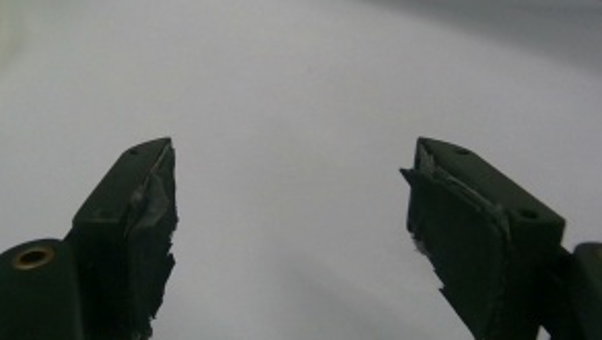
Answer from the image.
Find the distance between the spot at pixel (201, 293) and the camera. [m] approx. 0.183 m
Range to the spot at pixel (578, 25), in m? approx. 0.207 m
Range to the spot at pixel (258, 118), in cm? approx. 21.7 cm
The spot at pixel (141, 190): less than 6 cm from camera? no
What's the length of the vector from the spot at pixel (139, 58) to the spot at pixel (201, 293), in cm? approx. 14.5 cm
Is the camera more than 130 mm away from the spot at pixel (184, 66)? yes
